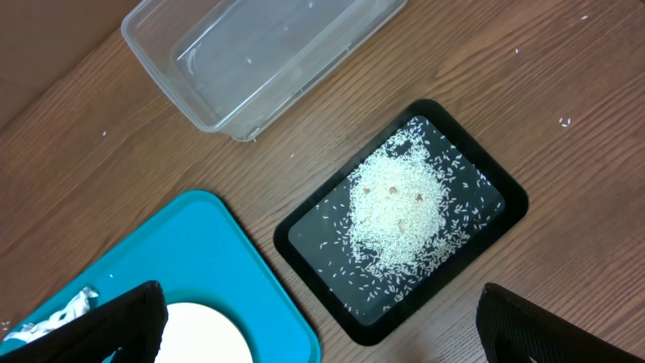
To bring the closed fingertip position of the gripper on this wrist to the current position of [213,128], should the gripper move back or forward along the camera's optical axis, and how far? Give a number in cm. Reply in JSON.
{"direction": "forward", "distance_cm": 27.2}

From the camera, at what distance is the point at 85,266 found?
488 mm

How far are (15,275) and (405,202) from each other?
600mm

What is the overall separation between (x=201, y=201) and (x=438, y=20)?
1.376ft

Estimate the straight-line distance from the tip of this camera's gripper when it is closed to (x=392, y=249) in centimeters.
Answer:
35.3

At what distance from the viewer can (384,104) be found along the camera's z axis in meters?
0.450

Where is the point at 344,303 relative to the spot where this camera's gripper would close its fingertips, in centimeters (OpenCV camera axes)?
(3.3, 12.8, 33.9)

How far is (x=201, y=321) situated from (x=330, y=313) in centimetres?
18.1

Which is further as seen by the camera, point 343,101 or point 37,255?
point 37,255

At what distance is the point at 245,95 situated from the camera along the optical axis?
47.2 centimetres

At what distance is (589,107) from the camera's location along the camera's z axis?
0.416 metres

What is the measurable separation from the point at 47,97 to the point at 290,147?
408 mm

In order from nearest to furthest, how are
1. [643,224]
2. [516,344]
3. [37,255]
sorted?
[516,344]
[643,224]
[37,255]

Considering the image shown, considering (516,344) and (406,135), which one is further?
(406,135)

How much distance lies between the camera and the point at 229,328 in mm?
447

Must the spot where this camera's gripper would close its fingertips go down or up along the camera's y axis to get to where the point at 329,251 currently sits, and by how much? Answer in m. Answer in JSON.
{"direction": "down", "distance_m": 0.061}

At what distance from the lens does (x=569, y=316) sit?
1.310 ft

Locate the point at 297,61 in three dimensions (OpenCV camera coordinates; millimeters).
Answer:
(-25, -137, 375)

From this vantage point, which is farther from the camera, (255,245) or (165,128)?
(165,128)

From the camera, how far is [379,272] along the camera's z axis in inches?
16.94

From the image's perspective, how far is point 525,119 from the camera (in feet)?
1.393

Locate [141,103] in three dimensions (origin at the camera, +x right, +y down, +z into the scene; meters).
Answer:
(-0.273, -0.117, 0.497)

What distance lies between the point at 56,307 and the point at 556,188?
71.7cm

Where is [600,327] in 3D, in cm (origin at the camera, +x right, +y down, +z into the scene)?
(34.1, 17.9, 39.4)

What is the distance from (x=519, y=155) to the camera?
0.422 meters

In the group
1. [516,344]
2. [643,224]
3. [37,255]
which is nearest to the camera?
[516,344]
